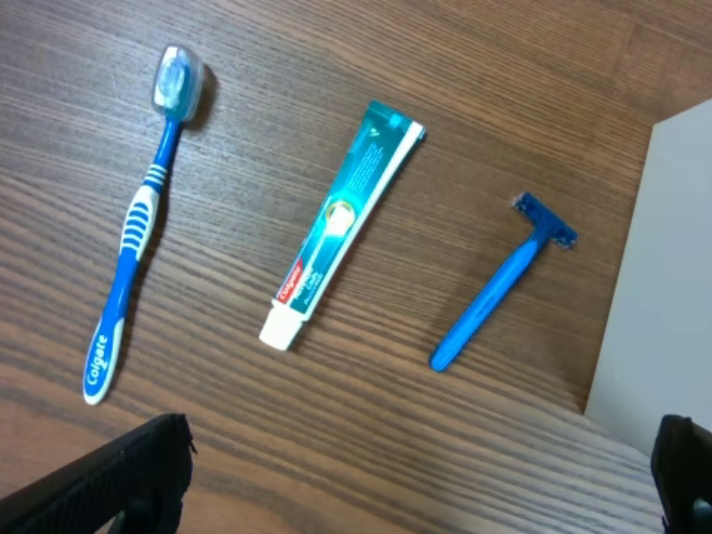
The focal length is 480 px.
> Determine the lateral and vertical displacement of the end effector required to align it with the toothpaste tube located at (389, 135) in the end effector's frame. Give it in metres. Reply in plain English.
To line the gripper up with the toothpaste tube located at (389, 135) in its own frame, it should move 0.019 metres to the left and 0.022 metres up.
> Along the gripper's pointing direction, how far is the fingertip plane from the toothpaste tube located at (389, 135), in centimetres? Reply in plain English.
Counting only the direction the gripper points, the toothpaste tube located at (389, 135) is ahead of the jaw tips by 19.6 centimetres.
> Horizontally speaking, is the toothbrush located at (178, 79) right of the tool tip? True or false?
False.
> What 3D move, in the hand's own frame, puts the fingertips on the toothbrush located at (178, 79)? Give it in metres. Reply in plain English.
In the end effector's own frame, reaching the toothbrush located at (178, 79) takes a move of 0.121 metres to the left, 0.052 metres up and 0.181 metres forward.
